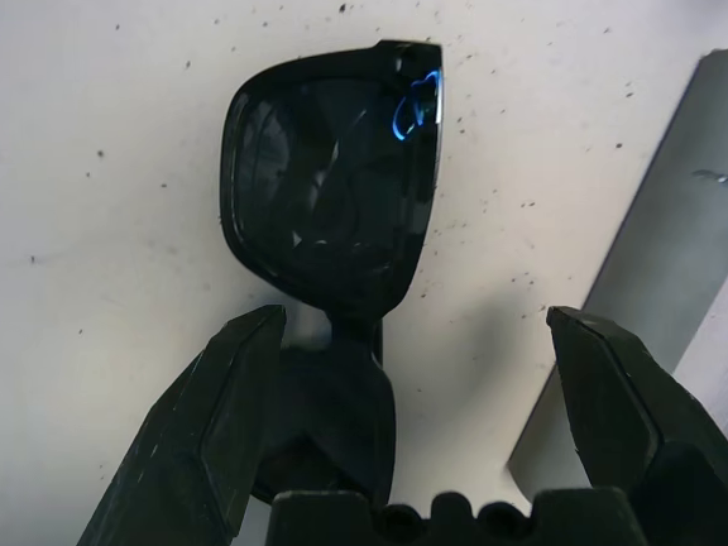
Tell me which of the spot at pixel (494, 15) and the spot at pixel (545, 502) is more distant from the lens.

spot at pixel (494, 15)

Need the closer of the spot at pixel (460, 441) and the spot at pixel (623, 152) to the camera.

spot at pixel (623, 152)

The spot at pixel (558, 249) vs the spot at pixel (175, 89): how much deeper into the scene is the first in centimeters? Number only.

3.9

What's the 3D distance the spot at pixel (175, 89) to the spot at pixel (494, 15) in centimeters? Number only.

8.2

What distance separates the spot at pixel (30, 537) from the camera in centimeters? Number only.

15.2

The spot at pixel (30, 537) and the spot at pixel (460, 441): distance in centimeters? Number only.

14.2

